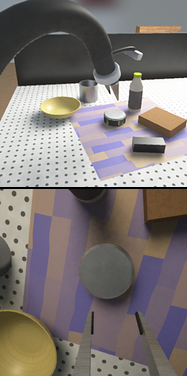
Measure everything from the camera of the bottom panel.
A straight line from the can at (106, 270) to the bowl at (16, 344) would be 0.263 m long.
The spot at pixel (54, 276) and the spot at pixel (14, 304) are 0.111 m apart.
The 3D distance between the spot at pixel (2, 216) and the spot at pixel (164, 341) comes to 0.368 m.
